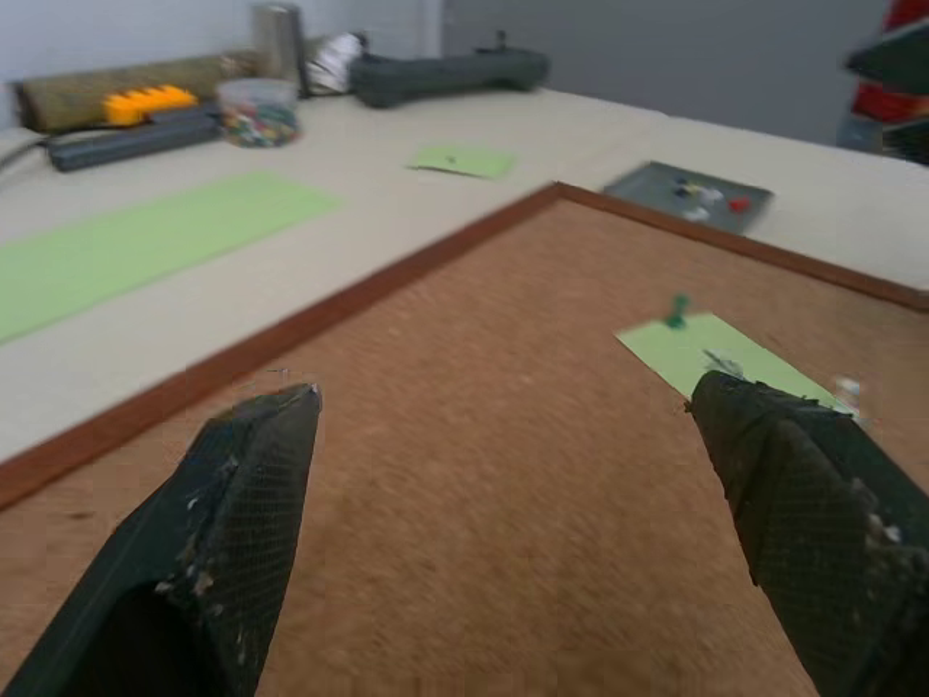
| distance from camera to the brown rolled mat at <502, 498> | 167 mm |
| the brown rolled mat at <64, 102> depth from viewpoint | 465 mm |
